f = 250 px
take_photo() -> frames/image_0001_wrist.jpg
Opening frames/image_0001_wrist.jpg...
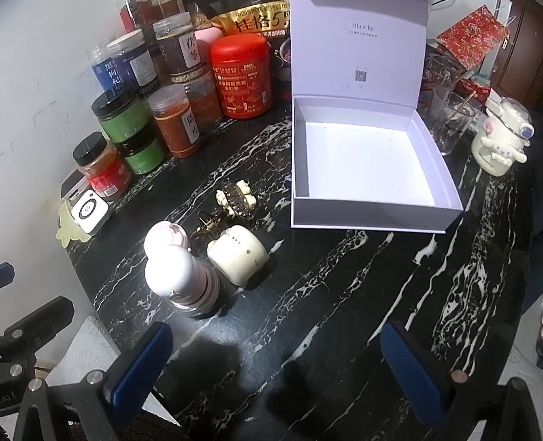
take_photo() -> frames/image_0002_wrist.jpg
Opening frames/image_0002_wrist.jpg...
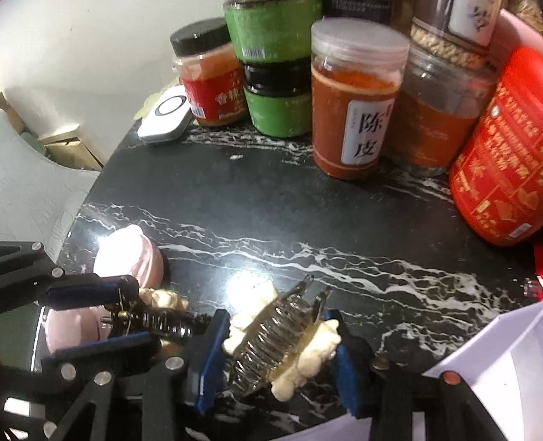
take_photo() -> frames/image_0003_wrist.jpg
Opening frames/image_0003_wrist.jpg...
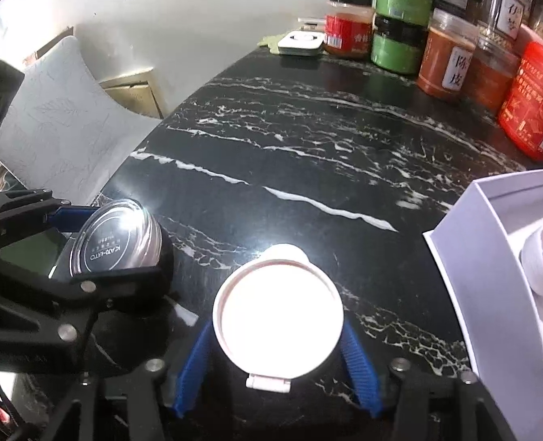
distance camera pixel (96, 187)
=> approximately 59.2 cm
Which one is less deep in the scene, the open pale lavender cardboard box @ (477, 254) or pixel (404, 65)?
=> the open pale lavender cardboard box @ (477, 254)
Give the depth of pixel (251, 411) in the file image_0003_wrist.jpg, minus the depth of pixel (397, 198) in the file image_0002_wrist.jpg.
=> -9.1 cm
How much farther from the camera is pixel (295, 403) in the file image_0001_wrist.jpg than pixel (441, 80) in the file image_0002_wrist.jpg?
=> 8.9 cm
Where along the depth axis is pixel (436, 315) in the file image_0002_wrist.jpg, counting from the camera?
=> approximately 14.2 cm
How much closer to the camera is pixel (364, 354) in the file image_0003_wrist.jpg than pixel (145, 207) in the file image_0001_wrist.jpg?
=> 28.5 cm
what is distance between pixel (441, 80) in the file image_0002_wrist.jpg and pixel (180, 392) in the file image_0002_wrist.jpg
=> approximately 21.8 cm
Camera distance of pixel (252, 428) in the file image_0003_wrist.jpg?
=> approximately 9.4 cm
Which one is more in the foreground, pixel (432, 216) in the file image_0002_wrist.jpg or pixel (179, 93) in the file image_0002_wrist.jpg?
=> pixel (432, 216) in the file image_0002_wrist.jpg
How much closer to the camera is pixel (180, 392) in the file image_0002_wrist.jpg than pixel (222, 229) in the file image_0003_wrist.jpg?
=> 9.9 cm
